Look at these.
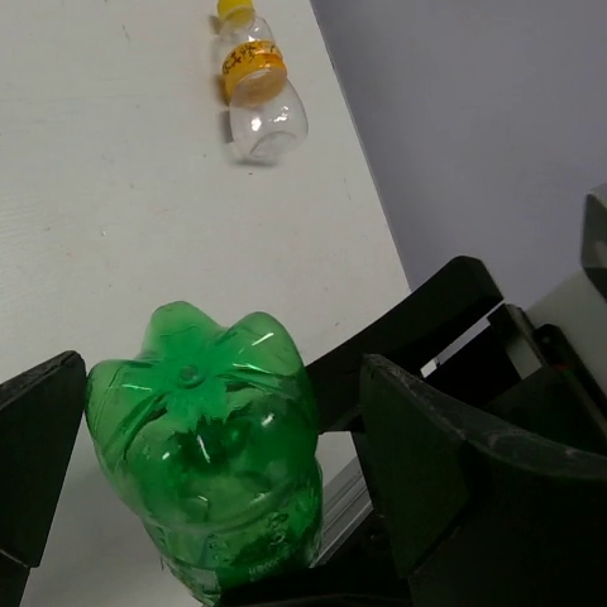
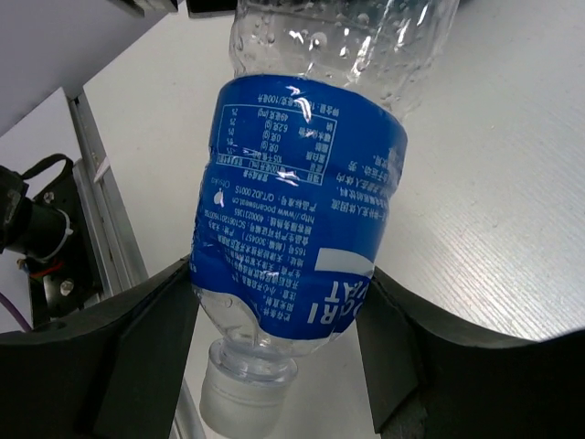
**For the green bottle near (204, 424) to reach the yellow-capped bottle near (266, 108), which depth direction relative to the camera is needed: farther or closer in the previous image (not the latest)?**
Farther

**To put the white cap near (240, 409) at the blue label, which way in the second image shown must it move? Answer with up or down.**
Up

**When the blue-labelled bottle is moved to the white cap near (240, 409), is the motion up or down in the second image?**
Down

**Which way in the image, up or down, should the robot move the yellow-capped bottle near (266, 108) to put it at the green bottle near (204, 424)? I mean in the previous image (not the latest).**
Down

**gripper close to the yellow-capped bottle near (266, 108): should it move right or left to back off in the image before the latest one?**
Left

